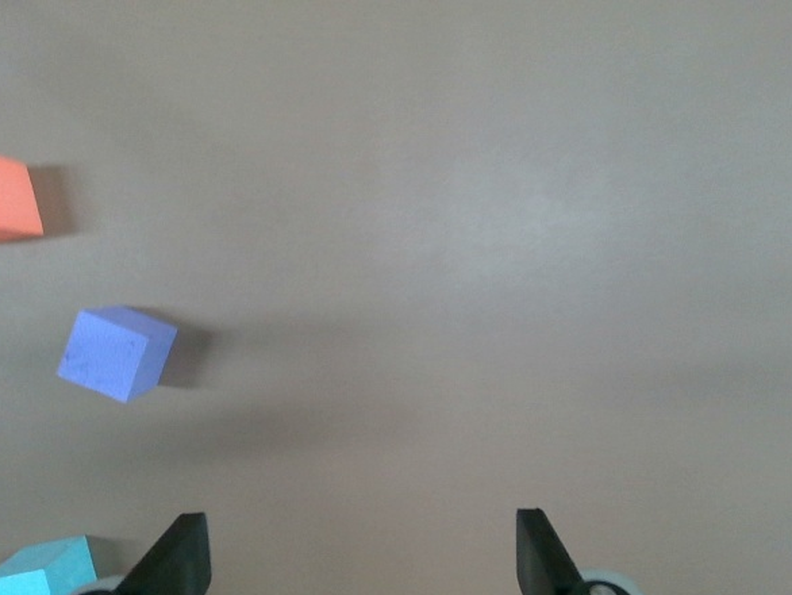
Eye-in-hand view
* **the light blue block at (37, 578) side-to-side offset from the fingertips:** Left by 29.1 cm
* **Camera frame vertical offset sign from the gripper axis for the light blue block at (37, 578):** Down
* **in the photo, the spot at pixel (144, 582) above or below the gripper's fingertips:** Below
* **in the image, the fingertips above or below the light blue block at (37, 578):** Above
